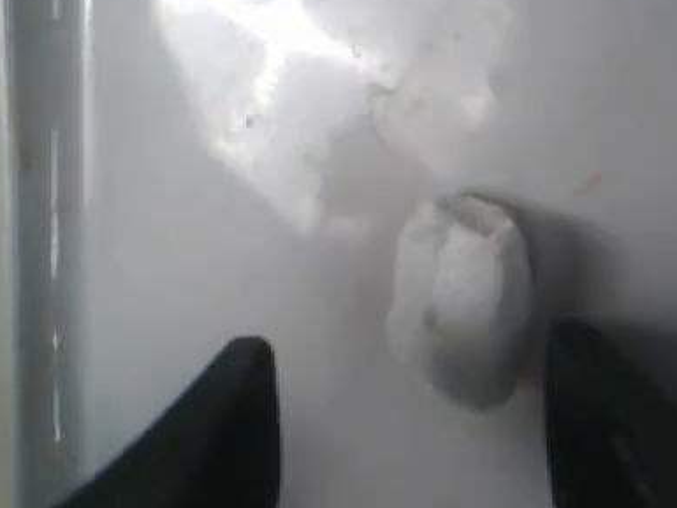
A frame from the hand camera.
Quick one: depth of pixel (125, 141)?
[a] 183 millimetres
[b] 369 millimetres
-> a
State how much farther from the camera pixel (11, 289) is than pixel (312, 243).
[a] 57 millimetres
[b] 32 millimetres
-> a
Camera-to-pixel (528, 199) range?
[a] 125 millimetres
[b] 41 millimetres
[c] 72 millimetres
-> a
